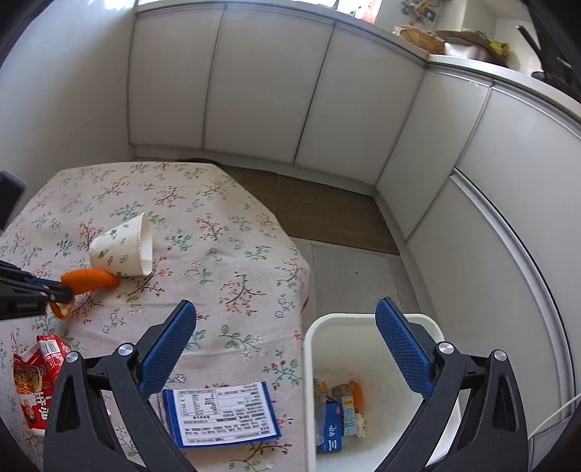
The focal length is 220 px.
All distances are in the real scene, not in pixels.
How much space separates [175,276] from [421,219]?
0.705 m

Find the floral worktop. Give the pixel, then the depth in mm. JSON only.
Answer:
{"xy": [225, 261], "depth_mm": 272}

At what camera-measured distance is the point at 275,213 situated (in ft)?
2.585

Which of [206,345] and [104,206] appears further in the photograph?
[104,206]

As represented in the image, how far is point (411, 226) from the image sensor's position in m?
0.681

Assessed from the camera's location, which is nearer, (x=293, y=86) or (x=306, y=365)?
(x=306, y=365)

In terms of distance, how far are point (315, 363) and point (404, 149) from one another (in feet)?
2.696

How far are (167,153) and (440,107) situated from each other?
3.706ft

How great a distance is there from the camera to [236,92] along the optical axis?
693 millimetres

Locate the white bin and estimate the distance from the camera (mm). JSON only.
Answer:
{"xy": [367, 323], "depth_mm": 260}

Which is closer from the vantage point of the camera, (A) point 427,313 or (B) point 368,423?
(B) point 368,423

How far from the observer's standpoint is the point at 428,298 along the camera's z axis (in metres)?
0.569

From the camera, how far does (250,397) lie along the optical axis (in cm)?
15.5

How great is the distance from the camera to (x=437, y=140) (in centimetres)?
55.8

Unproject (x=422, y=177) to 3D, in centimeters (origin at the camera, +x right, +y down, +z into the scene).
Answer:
(46.5, -21.4, 64.4)

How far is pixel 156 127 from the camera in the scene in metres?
0.768

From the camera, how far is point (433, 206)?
1.902ft

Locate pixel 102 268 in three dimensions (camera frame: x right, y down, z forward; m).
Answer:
(-0.212, 0.033, 0.193)

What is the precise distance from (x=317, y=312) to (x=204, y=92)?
85.9 centimetres
